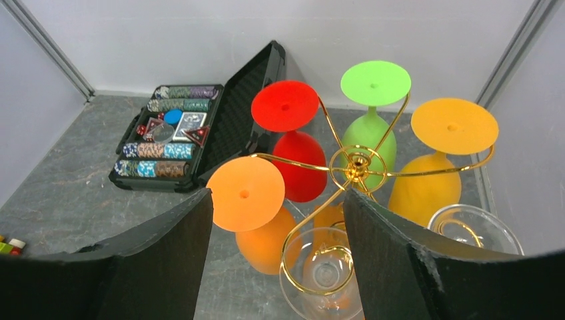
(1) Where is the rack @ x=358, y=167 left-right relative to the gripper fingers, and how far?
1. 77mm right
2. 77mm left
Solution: 1. 77mm right
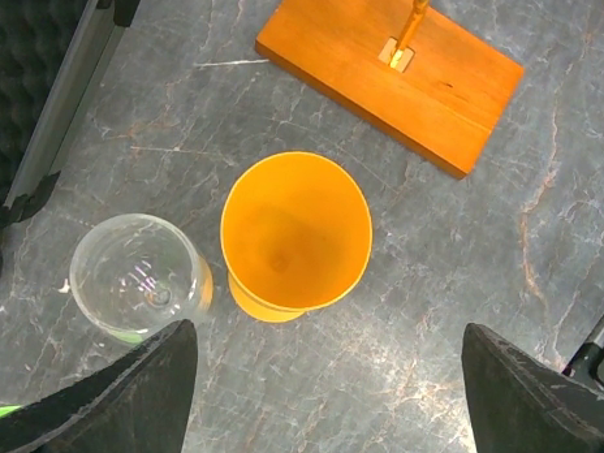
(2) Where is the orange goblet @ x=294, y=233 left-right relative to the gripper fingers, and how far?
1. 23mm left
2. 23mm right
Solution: 1. 23mm left
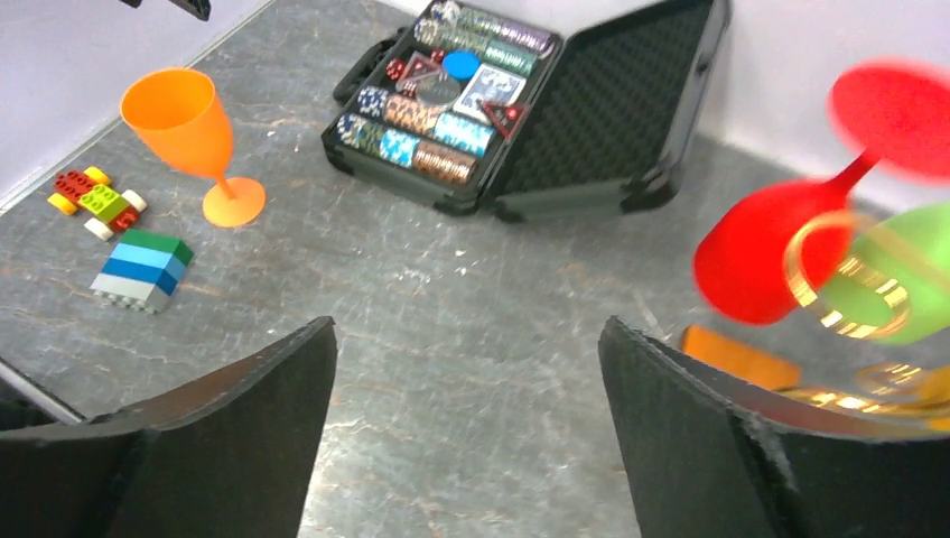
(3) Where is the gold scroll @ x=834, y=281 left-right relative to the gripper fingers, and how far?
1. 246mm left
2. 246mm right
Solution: 2. 246mm right
